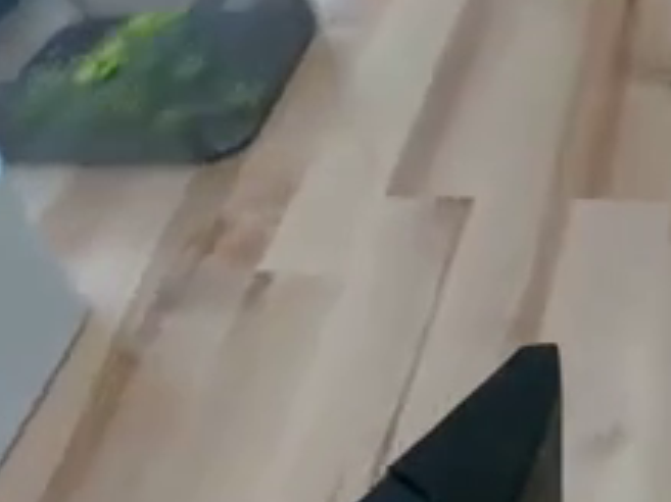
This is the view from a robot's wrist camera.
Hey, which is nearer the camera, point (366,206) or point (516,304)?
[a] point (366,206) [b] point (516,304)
b

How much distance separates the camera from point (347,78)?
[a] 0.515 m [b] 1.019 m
a

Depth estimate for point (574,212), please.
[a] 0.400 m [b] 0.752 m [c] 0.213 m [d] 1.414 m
a

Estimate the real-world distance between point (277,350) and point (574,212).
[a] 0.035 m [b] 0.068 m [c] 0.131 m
c

